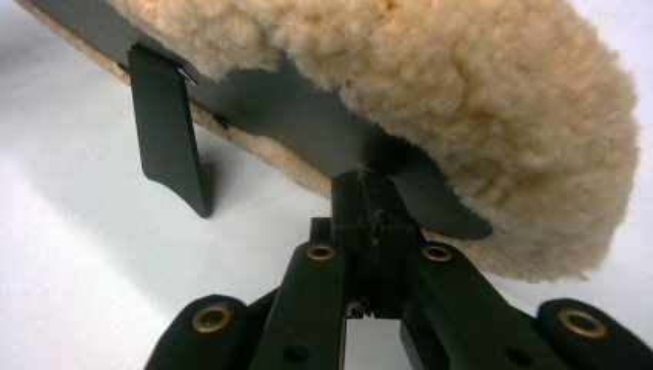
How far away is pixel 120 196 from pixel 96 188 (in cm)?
1.7

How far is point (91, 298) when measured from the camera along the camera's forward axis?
149mm

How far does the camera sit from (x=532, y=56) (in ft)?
0.14

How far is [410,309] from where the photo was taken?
0.07 metres

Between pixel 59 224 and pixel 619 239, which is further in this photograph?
pixel 59 224

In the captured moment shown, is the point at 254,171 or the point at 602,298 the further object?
the point at 254,171

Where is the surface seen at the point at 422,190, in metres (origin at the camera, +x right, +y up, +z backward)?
(0.025, -0.001, -0.087)

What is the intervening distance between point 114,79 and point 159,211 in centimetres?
12.4

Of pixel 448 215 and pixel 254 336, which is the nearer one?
pixel 254 336

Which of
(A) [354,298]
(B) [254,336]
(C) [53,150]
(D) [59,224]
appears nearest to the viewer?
(B) [254,336]

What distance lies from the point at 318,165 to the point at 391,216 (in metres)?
0.07

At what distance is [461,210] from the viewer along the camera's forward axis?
83 millimetres

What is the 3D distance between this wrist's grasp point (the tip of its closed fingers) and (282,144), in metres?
0.06

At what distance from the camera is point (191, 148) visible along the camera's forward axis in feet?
0.46

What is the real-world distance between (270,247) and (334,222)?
0.09m

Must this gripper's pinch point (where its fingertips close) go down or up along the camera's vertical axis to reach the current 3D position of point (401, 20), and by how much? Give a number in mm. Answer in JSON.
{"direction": "up", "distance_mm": 27}

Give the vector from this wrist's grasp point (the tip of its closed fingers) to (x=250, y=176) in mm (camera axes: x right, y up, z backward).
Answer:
(-49, 11, -68)

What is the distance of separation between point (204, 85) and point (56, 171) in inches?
4.87

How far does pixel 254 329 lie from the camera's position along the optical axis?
0.06 metres

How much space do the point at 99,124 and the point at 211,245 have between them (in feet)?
0.40

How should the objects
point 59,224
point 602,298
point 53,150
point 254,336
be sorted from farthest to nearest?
point 53,150
point 59,224
point 602,298
point 254,336

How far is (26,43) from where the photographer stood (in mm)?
263

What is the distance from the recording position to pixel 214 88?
0.12 m

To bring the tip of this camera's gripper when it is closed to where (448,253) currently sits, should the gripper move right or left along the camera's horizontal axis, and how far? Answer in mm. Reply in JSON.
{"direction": "right", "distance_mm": 18}

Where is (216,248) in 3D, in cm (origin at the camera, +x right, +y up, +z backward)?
(-5.2, -3.1, -15.9)

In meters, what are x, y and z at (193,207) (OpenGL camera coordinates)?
(-0.066, -0.011, -0.167)

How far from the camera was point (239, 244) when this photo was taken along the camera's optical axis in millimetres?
159
